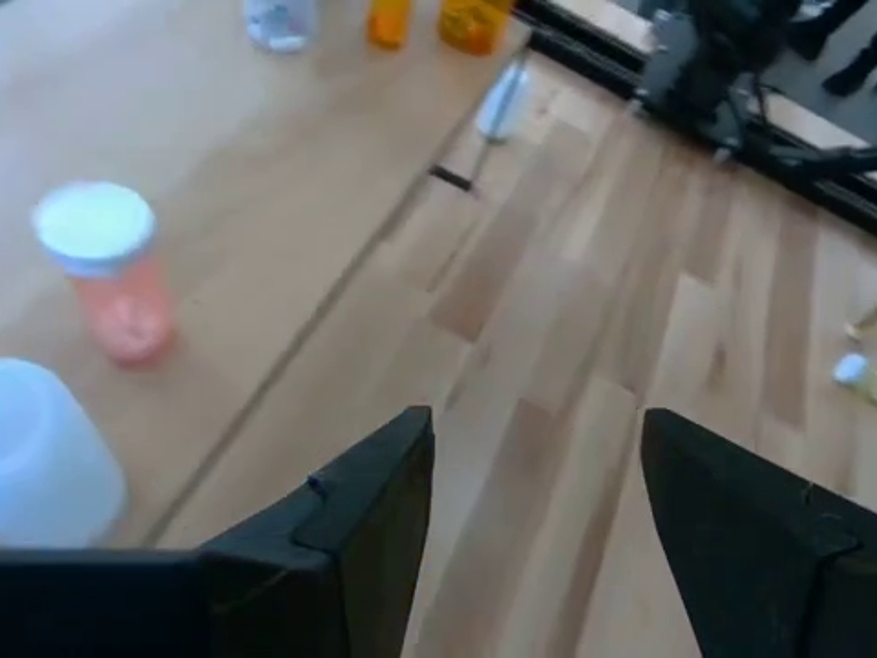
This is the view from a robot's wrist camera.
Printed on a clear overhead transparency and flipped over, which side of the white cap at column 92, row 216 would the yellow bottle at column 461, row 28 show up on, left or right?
left
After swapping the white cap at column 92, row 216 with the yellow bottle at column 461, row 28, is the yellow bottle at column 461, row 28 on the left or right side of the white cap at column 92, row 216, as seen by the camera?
left
